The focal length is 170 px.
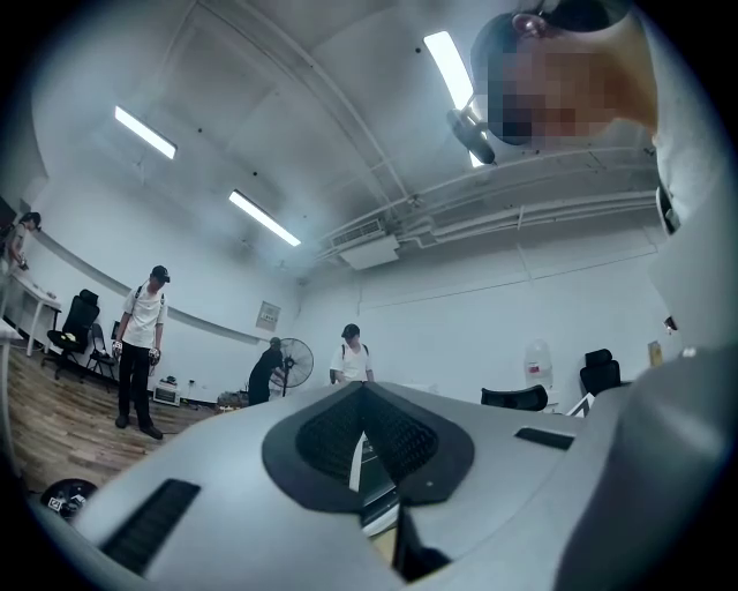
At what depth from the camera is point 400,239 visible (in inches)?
97.82

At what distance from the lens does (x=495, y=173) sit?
6.258 ft

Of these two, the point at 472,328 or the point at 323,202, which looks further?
the point at 323,202

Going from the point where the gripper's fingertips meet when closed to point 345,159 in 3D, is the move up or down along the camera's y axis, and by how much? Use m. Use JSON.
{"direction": "up", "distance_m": 1.787}

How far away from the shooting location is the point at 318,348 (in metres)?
3.348

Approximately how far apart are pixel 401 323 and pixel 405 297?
446mm

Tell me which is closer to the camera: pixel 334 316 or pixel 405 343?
pixel 405 343

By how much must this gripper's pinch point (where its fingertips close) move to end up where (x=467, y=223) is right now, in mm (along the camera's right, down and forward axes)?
(1275, -969, 1819)

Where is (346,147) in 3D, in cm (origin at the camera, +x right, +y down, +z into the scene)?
(-23.5, -176.3, 168.7)

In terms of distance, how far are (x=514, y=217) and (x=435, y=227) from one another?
1099 mm

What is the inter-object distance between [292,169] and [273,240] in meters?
1.668

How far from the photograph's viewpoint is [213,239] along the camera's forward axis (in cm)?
265.6

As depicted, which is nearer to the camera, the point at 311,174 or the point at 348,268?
the point at 311,174

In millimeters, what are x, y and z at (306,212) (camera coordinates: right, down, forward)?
(-1062, -1458, 2807)

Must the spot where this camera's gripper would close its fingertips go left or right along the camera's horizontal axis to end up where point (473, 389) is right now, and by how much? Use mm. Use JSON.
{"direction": "right", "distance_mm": 1302}

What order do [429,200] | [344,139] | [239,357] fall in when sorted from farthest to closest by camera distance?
[239,357], [429,200], [344,139]

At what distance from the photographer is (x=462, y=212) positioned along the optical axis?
8.402 feet

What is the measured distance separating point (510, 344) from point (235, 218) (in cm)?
489.6

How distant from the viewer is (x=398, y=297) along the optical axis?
9.401 feet

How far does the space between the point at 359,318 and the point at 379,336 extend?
1.860 ft

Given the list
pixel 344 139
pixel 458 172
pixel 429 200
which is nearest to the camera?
pixel 344 139

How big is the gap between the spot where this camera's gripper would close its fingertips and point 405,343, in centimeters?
252.9

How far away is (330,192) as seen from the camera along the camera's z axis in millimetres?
2465

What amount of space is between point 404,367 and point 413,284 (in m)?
1.321

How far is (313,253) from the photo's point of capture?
11.871 feet

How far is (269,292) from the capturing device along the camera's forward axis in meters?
3.650

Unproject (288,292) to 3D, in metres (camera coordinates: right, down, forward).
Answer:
(-1.922, -0.070, 4.094)
